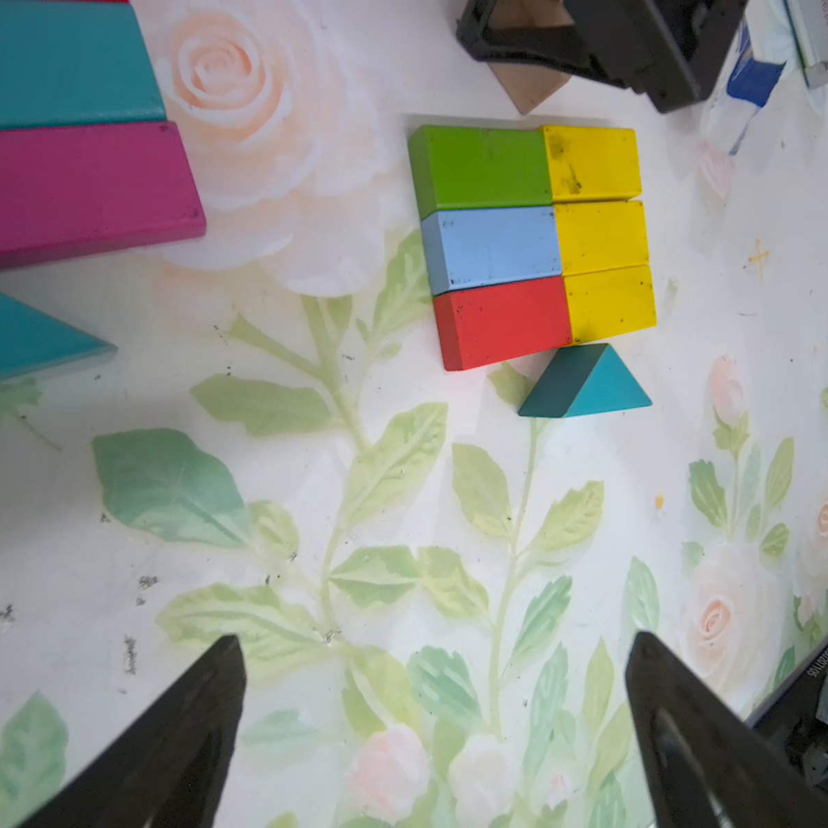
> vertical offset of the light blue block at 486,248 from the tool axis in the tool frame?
up 5.4 cm
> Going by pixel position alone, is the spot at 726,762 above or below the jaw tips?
below
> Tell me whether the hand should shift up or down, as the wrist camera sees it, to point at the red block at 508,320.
up
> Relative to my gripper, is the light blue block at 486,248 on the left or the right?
right
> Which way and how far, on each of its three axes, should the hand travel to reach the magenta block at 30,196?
left 10.8 cm, up 7.8 cm and forward 7.0 cm
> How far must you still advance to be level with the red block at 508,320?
approx. 12.8 cm
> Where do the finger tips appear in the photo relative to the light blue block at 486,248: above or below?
below
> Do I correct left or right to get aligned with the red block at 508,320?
right
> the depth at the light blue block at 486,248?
approx. 19.1 cm
